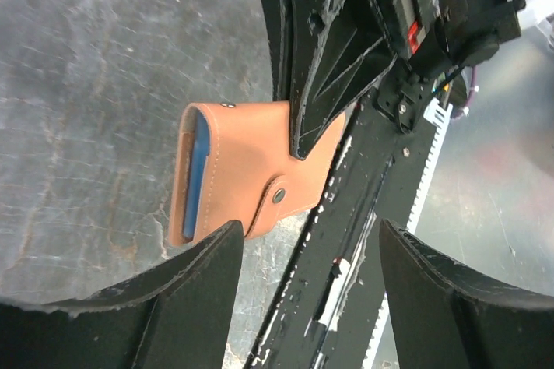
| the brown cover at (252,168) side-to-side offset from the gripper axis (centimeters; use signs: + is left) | +2.9 |
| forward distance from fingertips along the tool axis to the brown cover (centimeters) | 3.3 |
